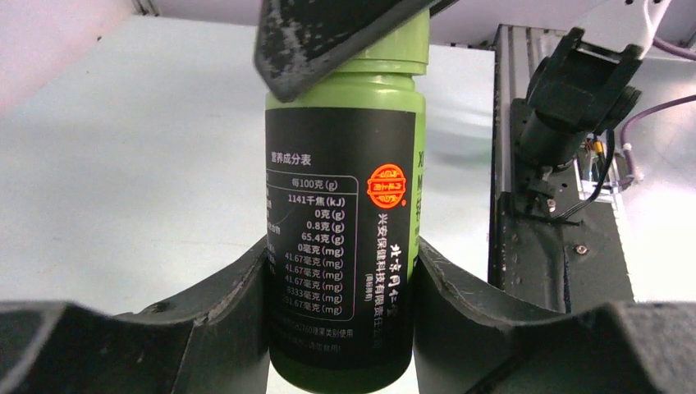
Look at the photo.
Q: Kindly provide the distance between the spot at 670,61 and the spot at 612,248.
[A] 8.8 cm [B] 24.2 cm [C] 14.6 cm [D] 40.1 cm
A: D
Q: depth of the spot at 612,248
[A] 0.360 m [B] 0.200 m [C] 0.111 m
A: A
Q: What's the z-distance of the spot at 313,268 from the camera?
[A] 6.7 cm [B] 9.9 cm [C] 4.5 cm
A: B
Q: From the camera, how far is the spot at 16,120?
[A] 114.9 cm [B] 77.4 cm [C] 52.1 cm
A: C
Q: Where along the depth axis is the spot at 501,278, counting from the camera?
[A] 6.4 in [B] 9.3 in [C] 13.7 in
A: C
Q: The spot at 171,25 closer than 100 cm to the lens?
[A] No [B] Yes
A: B
